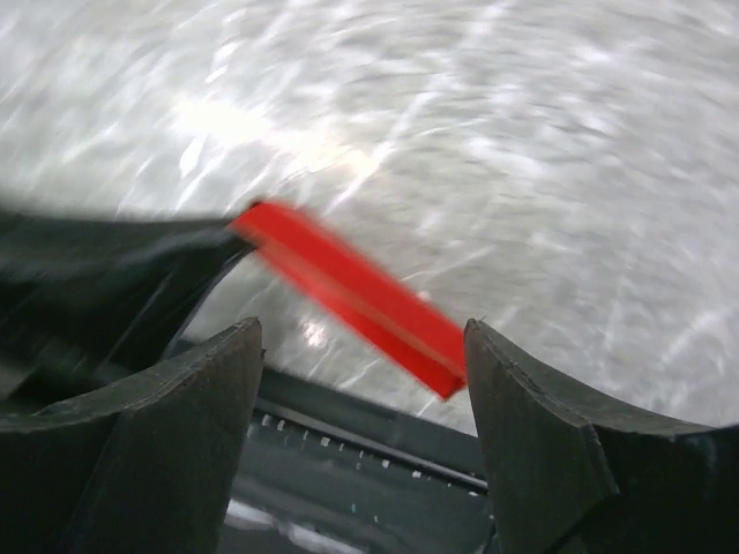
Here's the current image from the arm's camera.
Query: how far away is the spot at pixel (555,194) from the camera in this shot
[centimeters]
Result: About 27.8 cm from the camera.
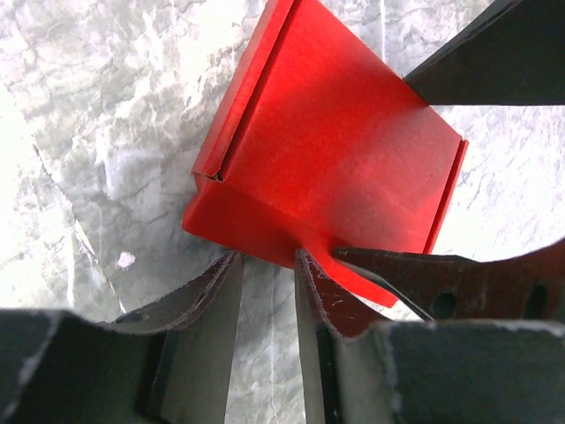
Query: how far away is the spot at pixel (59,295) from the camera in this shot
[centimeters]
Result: About 11.9 cm from the camera.
